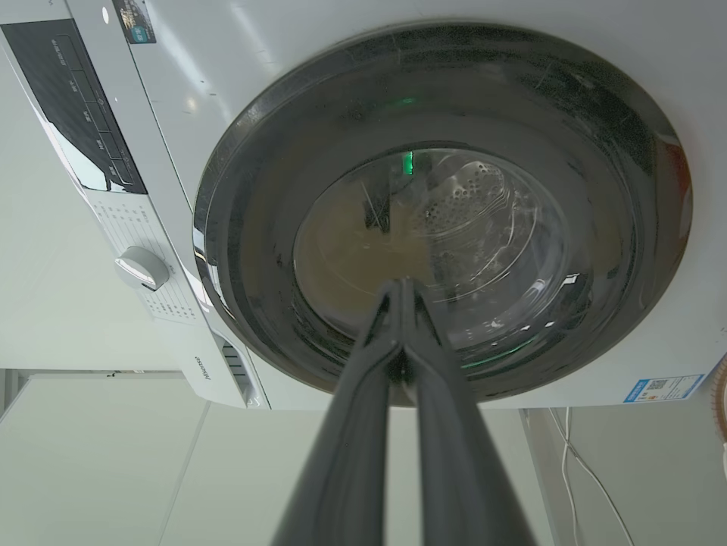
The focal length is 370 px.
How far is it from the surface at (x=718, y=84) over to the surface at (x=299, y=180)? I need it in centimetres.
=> 37.8 centimetres.
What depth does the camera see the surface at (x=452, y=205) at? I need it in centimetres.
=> 41.8 centimetres.
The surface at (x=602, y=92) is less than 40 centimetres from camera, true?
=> Yes.
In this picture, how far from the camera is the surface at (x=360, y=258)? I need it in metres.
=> 0.463 metres.
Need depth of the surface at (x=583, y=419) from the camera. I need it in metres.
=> 0.993 metres.
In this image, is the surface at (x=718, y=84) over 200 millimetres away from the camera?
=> Yes.
